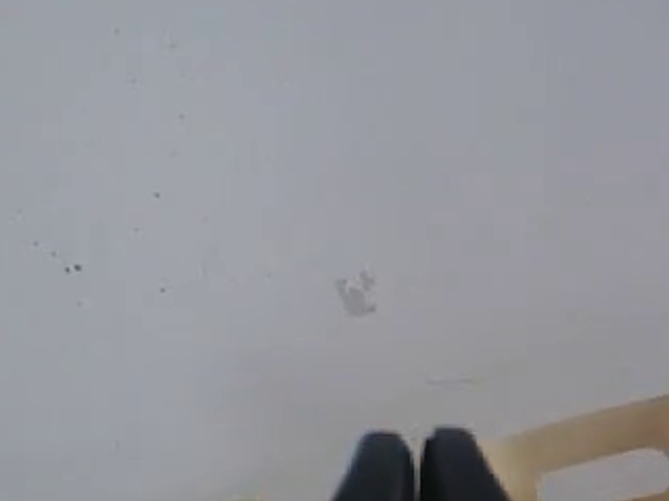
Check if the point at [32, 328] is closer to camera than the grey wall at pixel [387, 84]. Nope.
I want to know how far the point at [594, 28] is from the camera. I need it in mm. Approximately 605 millimetres.
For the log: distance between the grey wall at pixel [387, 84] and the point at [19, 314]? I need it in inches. Approximately 13.6 inches.
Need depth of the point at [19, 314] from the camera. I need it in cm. Approximately 80.7 centimetres.
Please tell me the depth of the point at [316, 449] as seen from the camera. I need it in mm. Approximately 755 millimetres.
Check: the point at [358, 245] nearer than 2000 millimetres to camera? Yep.
